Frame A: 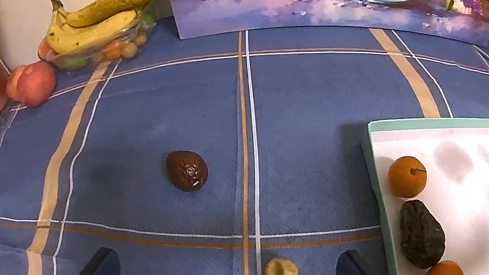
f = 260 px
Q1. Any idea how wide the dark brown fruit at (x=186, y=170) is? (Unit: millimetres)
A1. 35 millimeters.

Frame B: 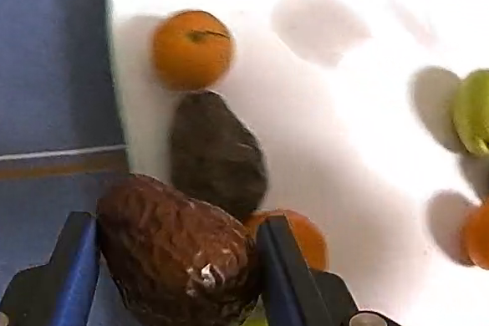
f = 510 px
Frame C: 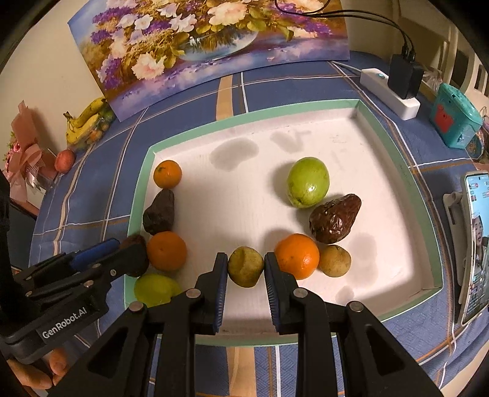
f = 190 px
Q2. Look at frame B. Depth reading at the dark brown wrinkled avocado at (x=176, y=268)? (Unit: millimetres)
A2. 97 millimeters.

